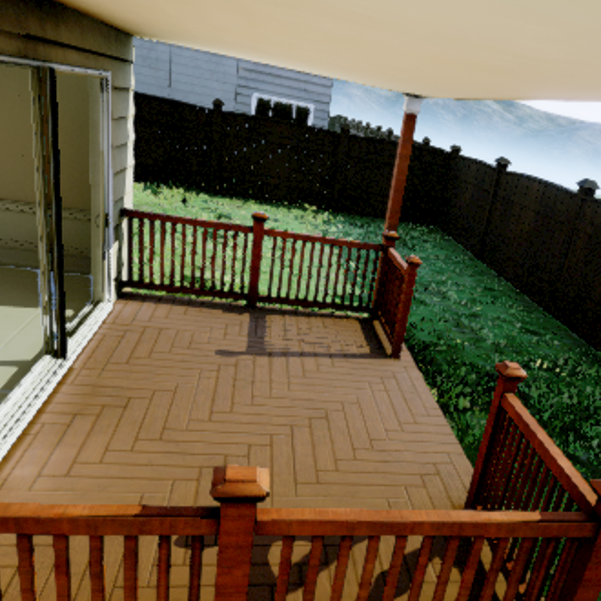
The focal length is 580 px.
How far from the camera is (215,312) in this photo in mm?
6459

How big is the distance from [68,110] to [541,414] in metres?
5.73

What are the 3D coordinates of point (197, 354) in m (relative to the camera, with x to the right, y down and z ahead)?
(-0.86, 0.51, 5.37)

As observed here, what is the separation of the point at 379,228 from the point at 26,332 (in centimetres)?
1068

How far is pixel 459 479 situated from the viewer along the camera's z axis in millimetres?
3794

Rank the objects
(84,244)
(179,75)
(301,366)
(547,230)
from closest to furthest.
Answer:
(301,366), (84,244), (547,230), (179,75)

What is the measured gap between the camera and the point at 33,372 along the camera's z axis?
4.52 metres

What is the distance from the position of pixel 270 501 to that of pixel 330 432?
948 millimetres

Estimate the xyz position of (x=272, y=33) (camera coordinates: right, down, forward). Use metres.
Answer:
(-0.11, -1.38, 3.33)

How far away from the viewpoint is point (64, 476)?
3.54 m

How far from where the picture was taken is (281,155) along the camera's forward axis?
15.9 meters

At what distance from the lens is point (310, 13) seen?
2297 mm

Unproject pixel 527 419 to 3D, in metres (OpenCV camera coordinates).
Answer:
(1.19, 0.63, 2.83)

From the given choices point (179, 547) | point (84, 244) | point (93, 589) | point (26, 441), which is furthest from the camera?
point (84, 244)

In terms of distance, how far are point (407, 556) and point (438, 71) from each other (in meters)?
2.76

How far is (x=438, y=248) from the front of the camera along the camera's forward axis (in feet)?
44.6

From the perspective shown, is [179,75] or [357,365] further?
[179,75]

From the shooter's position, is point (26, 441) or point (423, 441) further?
point (423, 441)

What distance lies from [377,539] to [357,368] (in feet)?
11.3

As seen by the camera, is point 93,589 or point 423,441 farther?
point 423,441

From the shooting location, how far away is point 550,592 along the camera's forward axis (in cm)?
218

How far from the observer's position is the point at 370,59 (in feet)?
11.6

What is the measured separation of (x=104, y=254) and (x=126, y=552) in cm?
431
